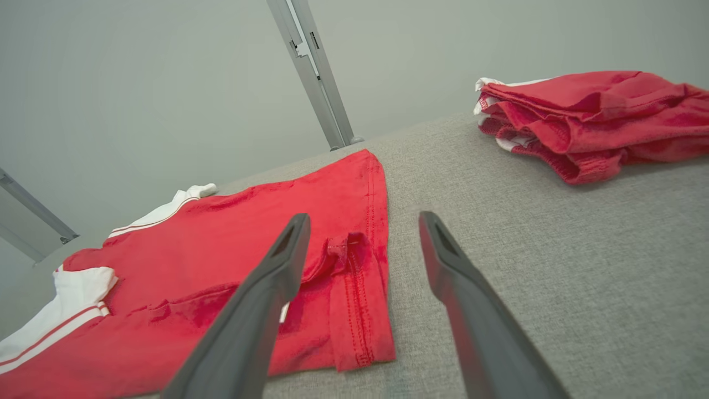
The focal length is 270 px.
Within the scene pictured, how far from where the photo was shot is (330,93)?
24.13 inches

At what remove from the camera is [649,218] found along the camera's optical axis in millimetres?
166

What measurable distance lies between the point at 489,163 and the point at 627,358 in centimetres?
17.1

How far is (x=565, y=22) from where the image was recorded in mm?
503

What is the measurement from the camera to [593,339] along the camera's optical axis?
5.13 inches

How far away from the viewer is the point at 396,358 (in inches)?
5.96

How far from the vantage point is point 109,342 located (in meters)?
0.201

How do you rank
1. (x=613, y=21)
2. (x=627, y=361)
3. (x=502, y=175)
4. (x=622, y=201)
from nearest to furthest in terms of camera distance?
1. (x=627, y=361)
2. (x=622, y=201)
3. (x=502, y=175)
4. (x=613, y=21)

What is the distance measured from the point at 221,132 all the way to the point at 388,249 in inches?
23.48

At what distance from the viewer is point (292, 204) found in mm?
300

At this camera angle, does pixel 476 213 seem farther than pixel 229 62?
No

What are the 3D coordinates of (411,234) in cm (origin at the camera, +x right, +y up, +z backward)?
(4.6, -2.9, -21.4)

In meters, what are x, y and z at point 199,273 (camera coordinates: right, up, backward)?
(-0.145, -0.071, -0.255)

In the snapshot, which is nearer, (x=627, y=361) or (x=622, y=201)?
(x=627, y=361)

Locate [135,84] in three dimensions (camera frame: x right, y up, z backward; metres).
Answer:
(-0.473, 0.247, -0.577)

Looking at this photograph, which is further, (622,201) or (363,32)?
(363,32)

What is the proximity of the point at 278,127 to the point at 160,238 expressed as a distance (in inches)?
15.46

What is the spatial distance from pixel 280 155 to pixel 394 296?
0.587 m

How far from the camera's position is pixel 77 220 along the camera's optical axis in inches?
32.57

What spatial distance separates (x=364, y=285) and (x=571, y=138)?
176mm

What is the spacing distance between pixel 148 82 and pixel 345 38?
0.434 m

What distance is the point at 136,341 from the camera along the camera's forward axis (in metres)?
0.200

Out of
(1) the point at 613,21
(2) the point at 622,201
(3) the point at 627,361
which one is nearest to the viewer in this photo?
(3) the point at 627,361
